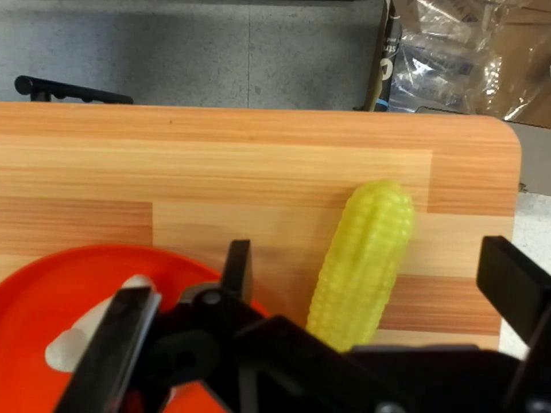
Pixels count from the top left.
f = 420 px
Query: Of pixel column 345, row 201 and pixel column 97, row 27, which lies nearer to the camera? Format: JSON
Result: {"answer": "pixel column 345, row 201"}
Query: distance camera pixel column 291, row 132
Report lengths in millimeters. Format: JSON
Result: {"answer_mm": 204}
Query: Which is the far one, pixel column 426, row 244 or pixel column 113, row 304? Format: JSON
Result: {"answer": "pixel column 426, row 244"}
